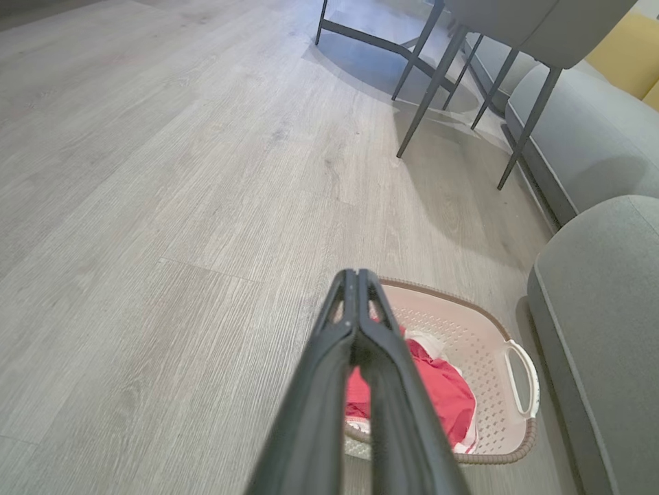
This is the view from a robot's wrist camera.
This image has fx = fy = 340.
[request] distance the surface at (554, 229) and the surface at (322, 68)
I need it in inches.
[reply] 45 inches
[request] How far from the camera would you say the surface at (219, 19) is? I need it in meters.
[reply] 1.49 meters
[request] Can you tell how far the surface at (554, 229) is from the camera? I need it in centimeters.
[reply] 105 centimeters
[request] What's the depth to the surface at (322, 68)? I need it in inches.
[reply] 57 inches
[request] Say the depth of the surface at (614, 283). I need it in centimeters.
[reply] 50 centimeters
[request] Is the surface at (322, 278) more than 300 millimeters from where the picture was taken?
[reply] yep
